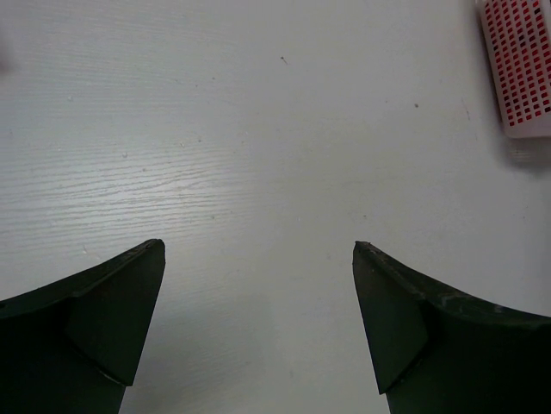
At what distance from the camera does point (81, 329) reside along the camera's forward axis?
8.6cm

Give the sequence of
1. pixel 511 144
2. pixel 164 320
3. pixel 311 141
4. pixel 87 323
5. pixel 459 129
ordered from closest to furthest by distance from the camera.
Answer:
1. pixel 87 323
2. pixel 164 320
3. pixel 311 141
4. pixel 459 129
5. pixel 511 144

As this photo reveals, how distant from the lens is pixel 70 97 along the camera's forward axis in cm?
27.6

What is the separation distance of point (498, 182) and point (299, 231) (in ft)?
1.22

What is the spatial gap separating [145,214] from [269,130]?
15.2 cm

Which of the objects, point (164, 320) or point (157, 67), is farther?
point (157, 67)

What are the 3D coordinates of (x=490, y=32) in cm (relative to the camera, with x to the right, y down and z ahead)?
(35.6, -28.5, 53.7)

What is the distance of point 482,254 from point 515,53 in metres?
0.31

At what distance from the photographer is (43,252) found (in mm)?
253

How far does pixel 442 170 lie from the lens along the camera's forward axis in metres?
0.46

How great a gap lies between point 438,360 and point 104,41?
13.30 inches

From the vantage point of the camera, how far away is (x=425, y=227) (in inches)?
17.08

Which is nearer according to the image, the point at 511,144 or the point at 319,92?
the point at 319,92

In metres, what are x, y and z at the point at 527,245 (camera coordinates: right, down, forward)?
(0.408, 0.055, 0.527)

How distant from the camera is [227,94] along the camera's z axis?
0.34 m

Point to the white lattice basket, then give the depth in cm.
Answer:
(521, 65), 49.4 cm

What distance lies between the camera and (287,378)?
1.059 ft

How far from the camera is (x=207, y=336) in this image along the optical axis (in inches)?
11.67
